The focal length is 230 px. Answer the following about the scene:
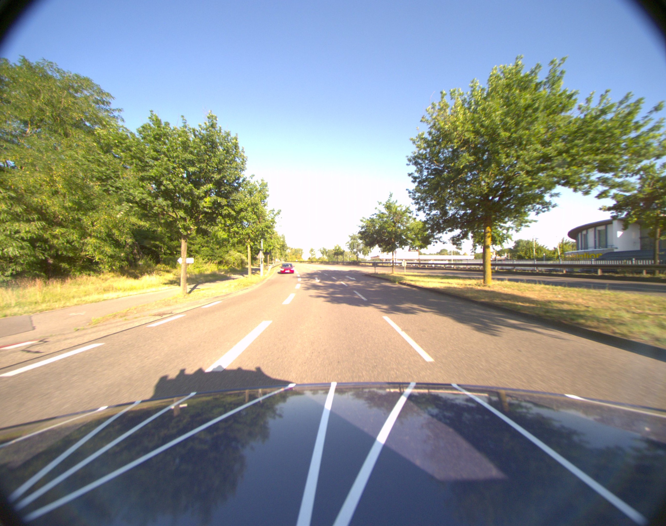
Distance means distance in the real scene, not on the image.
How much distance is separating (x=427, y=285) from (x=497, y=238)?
16.1m

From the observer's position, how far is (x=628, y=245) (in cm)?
2372

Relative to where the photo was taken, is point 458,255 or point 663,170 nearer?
point 663,170

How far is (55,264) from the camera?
1543 centimetres

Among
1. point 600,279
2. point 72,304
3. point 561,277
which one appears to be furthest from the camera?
point 561,277

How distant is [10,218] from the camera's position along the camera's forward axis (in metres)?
11.1

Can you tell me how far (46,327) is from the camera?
284 inches

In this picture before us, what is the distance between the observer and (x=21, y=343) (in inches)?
237

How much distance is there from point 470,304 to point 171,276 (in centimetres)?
2363

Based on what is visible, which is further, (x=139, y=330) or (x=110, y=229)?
(x=110, y=229)

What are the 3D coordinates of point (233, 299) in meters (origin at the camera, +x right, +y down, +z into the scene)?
(-5.23, 1.77, 12.10)

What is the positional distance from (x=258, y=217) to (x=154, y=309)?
12990 millimetres

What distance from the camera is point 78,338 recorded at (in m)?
6.23

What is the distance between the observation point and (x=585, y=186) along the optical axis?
735 centimetres

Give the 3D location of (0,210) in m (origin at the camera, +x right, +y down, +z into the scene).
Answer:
(-15.11, -2.50, 10.59)

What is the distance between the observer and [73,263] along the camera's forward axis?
16532 millimetres

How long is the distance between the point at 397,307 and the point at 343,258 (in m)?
59.1

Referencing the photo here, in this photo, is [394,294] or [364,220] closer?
[394,294]

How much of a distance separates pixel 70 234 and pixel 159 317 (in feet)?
42.8

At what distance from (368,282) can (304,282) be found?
564 cm

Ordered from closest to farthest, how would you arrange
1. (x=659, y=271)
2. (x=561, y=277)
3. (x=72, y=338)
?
(x=72, y=338) < (x=659, y=271) < (x=561, y=277)

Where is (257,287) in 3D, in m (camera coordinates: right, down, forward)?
(-5.75, 1.66, 17.54)

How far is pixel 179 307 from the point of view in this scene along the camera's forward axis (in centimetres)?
980
